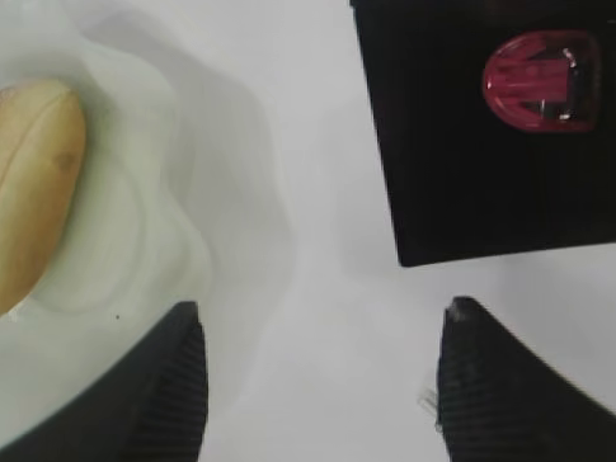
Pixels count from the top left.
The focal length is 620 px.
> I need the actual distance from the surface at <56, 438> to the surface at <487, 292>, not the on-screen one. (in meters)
Looks like 0.205 meters.
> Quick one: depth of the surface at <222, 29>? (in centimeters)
About 28.9 centimeters from the camera.
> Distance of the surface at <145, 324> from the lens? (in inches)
It's 12.5 inches away.
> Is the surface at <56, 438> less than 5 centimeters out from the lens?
no
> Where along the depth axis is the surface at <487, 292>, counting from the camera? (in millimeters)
The surface at <487, 292> sits about 254 millimeters away.
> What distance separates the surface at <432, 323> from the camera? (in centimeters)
Around 26.4 centimeters.
